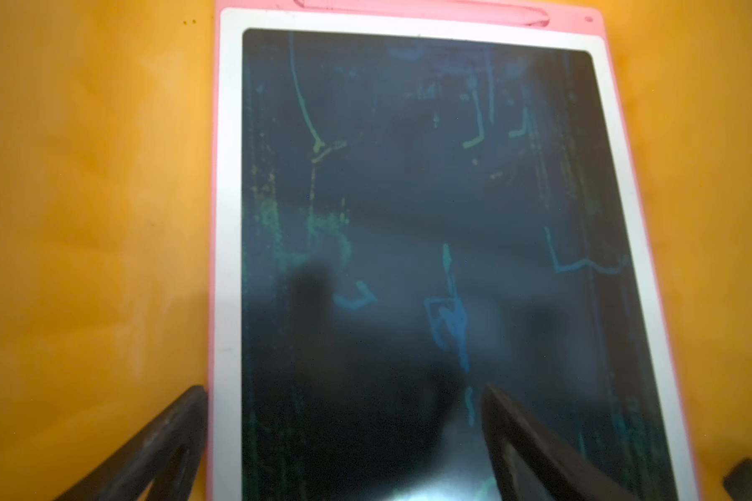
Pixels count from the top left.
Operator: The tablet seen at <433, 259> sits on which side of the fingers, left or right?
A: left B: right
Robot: B
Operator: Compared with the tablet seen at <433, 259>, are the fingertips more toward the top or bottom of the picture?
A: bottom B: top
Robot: A
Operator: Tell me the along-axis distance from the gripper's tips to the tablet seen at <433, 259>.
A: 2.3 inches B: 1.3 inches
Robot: B
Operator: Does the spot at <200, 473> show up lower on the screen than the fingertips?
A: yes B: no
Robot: A
